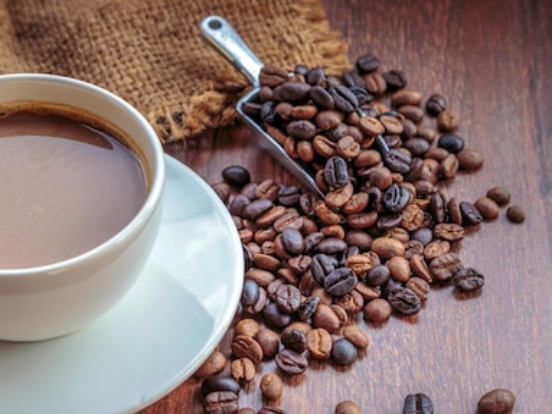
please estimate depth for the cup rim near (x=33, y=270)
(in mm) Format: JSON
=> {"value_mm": 466}
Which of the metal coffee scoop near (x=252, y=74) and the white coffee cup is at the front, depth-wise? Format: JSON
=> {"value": "white coffee cup"}
